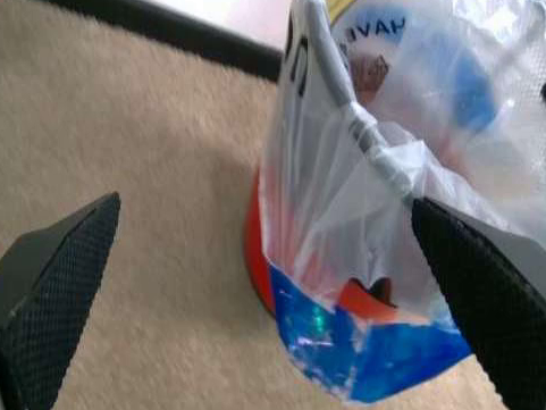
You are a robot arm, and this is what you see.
**Question:** Okay, the point at 173,356 versus the point at 119,88: which one's closer to the camera?
**Answer:** The point at 173,356

**Question:** Which object has the greater depth, the point at 403,161 or the point at 243,5?
**Answer:** The point at 243,5

**Question:** I'm wondering how far the point at 111,295 is from the point at 403,161. Measure in mm.
**Answer:** 335 mm

**Question:** Please determine whether the point at 370,272 is closer to the camera than the point at 31,134. (Y/N)
**Answer:** Y

**Question:** Check whether the distance from the camera to the point at 111,295 is below 300 mm. (Y/N)
**Answer:** N

